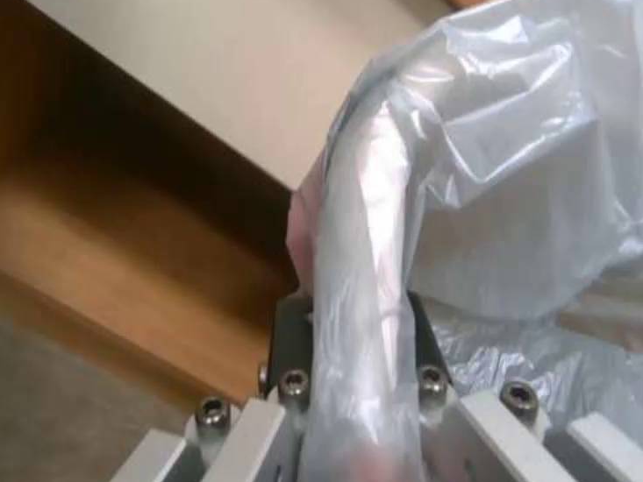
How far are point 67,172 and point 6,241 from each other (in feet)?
0.367

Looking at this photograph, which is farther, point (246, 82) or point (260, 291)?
point (260, 291)

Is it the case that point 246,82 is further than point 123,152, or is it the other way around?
point 123,152

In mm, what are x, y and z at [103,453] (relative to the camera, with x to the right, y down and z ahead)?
(-226, 166, 430)

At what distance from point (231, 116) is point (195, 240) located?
0.277 meters

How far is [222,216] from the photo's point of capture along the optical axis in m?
0.624

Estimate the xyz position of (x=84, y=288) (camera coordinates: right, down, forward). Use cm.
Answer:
(-25.2, 3.8, 44.3)

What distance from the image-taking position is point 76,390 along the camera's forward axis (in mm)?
444

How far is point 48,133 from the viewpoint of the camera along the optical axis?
1.725ft

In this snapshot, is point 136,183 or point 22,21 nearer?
point 22,21

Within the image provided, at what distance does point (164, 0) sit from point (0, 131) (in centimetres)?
26.5

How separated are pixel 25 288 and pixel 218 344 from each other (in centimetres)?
20.3

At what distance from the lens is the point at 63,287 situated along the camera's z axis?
1.410ft

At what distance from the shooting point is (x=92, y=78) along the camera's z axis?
605 millimetres

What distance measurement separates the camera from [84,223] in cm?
48.5

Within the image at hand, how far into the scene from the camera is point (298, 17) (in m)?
0.289

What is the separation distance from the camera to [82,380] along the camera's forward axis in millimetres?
451
